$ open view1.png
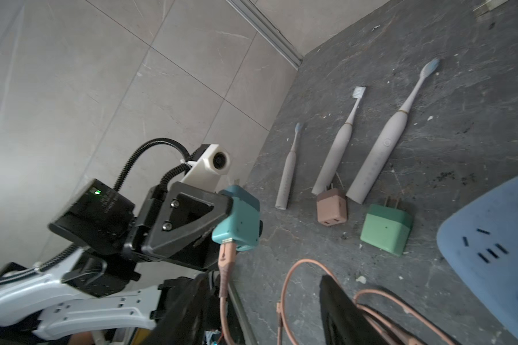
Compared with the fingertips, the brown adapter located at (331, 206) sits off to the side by 3.8 inches right.
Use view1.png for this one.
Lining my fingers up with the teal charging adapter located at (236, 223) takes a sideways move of 1.0 inches left.
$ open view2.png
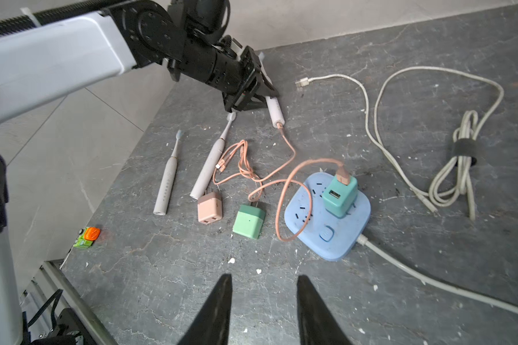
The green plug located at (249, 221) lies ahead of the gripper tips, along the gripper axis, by 7.1 inches.
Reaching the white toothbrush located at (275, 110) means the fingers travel 0.6 inches right, 0.7 inches up and 13.7 inches forward.
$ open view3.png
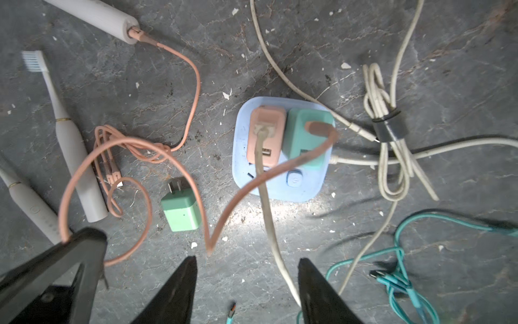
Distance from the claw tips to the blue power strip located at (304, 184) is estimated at 4.3 inches.
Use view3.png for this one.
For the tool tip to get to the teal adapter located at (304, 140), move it 1.6 inches right, 1.7 inches up and 2.5 inches forward.
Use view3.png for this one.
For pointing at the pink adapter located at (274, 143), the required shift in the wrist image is up.
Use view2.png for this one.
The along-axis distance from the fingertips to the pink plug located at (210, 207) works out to 8.7 inches.
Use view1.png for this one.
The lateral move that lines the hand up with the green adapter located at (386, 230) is 5.2 inches right.
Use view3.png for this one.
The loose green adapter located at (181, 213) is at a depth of 8.9 inches.
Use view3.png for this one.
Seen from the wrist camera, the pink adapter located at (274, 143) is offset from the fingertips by 0.7 inches right.
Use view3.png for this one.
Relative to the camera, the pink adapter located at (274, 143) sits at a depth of 5.3 inches.
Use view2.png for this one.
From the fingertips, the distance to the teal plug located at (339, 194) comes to 6.0 inches.
